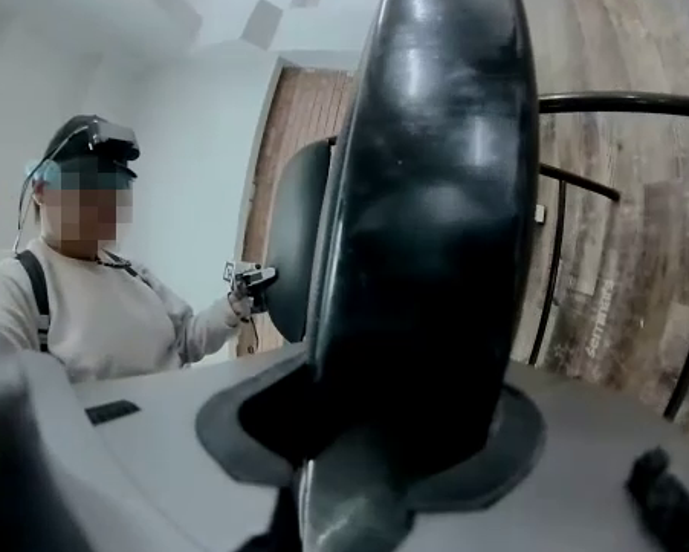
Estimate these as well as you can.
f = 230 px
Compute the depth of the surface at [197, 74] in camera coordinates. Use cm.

125.9

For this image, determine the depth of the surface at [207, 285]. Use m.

1.558

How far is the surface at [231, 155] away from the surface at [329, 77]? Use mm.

884

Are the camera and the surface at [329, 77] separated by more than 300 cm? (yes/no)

no

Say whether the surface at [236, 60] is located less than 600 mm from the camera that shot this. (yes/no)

no

